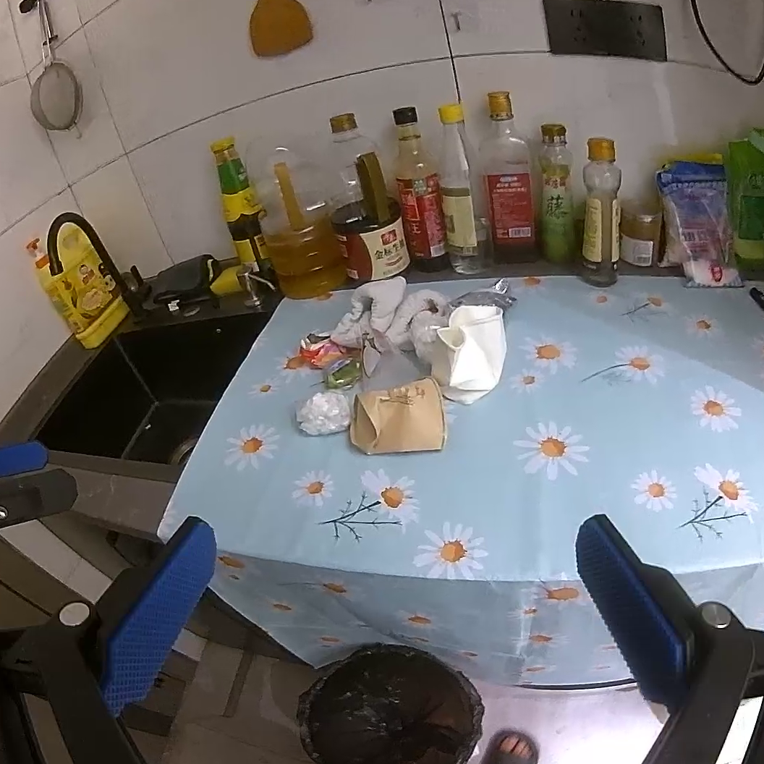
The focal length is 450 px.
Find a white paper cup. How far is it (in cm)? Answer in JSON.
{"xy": [474, 352], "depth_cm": 40.8}
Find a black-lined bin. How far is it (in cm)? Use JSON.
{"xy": [391, 720], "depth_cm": 60.5}
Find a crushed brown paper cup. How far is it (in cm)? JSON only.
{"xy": [399, 417], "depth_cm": 39.3}
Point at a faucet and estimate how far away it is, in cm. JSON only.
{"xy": [107, 261], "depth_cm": 67.8}
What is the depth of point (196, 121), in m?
0.584
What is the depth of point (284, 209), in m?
0.583
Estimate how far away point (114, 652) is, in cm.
6.0
